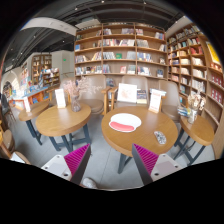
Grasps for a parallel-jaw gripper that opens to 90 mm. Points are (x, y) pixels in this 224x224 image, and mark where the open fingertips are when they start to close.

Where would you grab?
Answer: [[155, 141], [167, 141]]

